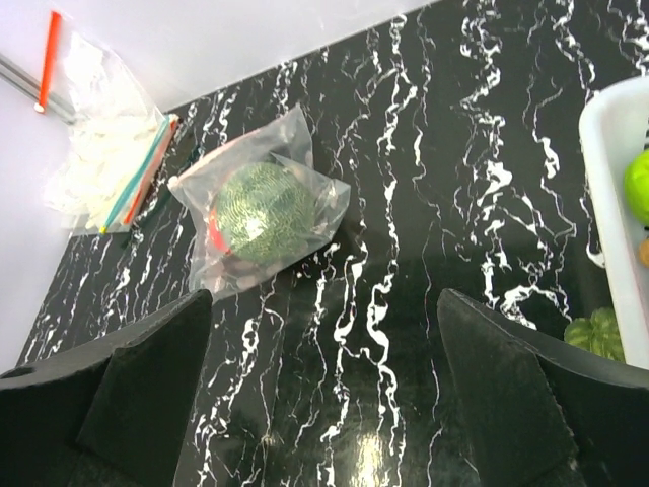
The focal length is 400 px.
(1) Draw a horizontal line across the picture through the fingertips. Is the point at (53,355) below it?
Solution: Yes.
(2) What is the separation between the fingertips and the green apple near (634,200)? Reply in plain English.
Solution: That's about 11.7 in.
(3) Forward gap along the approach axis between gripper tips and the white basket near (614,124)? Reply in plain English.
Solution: 7.2 in forward.
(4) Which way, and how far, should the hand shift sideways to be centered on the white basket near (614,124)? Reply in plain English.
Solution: My estimate is 8.7 in right.
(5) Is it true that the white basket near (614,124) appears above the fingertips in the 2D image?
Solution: Yes.
